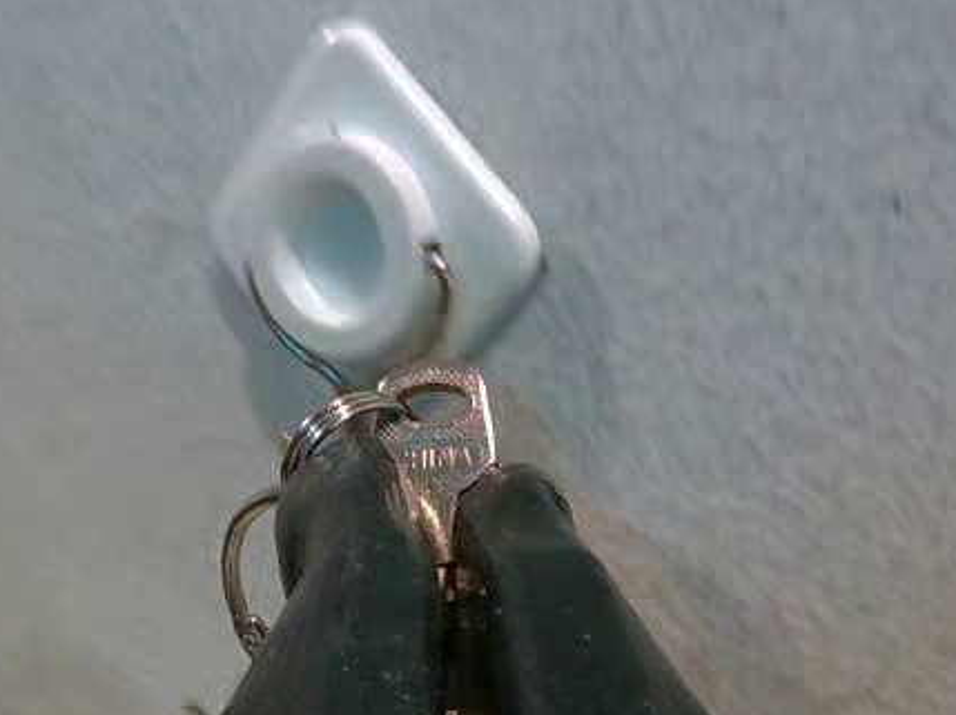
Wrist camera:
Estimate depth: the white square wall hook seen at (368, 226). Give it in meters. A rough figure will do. 0.12m.
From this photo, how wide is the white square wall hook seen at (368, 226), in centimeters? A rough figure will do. 5cm.
